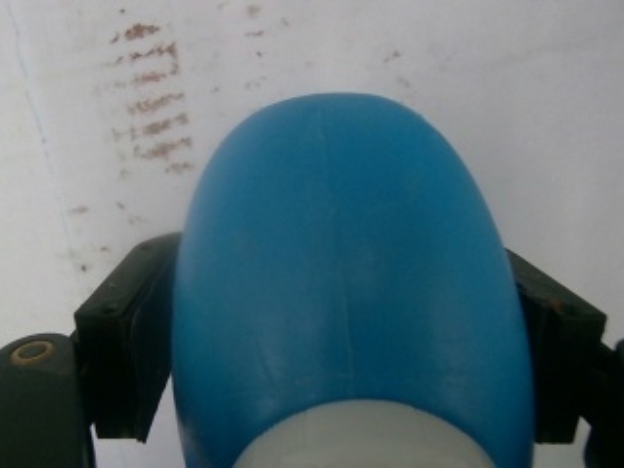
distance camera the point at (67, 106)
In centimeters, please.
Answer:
About 20.0 cm
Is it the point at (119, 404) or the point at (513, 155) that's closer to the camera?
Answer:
The point at (119, 404)
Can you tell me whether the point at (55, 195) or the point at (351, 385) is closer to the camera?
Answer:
The point at (351, 385)
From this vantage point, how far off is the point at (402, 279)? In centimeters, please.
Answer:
About 7.0 cm
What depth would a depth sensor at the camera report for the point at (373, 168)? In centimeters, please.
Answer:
About 7.9 cm
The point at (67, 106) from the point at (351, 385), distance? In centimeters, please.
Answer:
About 20.6 cm
